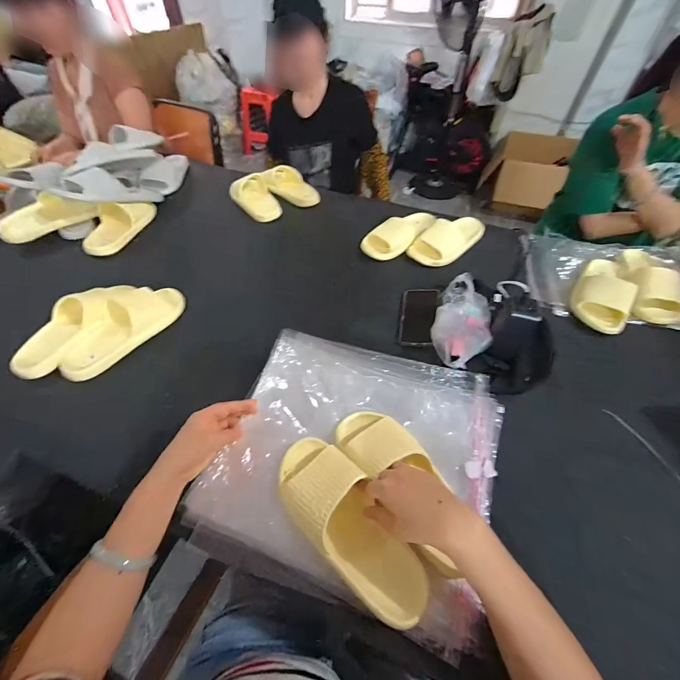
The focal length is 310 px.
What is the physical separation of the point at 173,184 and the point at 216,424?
92.6 cm

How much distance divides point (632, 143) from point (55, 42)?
1.913 meters

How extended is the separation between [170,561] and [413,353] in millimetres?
1089

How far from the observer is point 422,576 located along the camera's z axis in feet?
1.189

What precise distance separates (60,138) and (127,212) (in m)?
0.973

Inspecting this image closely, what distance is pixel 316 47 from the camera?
1066mm

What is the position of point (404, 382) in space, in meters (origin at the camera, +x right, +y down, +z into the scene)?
(0.113, 0.074, 0.534)

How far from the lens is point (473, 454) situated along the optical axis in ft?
1.505

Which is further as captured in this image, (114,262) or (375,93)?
(375,93)

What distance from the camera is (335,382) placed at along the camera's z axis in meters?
0.525

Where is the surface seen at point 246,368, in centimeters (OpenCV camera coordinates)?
(-22.3, 6.9, 72.9)

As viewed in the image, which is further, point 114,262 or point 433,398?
point 114,262

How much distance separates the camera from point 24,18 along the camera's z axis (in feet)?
3.519

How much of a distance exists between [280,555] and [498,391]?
441 mm

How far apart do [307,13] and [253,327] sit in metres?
1.088

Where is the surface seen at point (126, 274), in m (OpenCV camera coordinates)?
(-0.569, -0.175, 0.816)

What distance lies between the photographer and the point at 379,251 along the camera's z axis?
31.35 inches

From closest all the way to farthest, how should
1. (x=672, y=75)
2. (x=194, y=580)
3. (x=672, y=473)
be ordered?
(x=672, y=473) < (x=672, y=75) < (x=194, y=580)

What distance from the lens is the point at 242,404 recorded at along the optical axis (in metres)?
0.473

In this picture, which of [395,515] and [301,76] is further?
[301,76]

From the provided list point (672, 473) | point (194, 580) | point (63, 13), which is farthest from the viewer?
point (63, 13)

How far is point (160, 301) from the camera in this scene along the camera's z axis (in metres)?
0.626

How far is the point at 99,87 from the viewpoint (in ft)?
4.086
